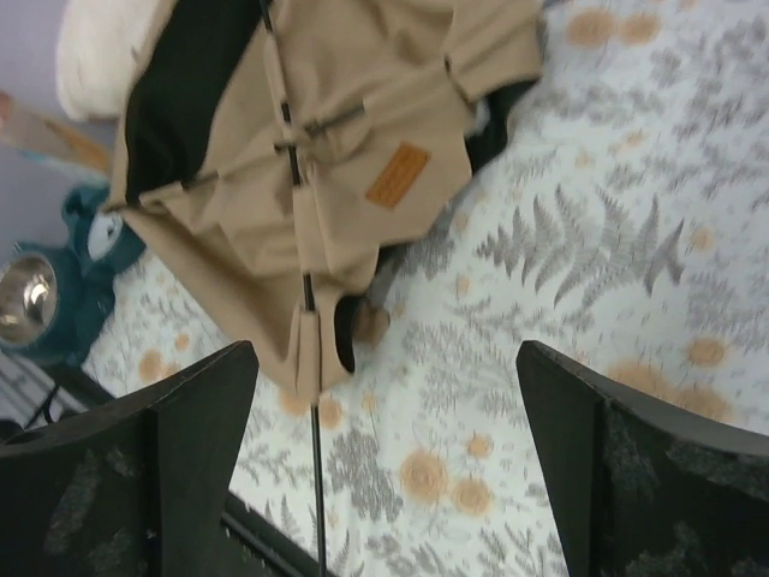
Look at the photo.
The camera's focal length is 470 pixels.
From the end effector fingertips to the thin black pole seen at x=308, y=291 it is 238 mm.
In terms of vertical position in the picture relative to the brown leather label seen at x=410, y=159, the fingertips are further down.
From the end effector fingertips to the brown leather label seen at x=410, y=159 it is 300 mm.
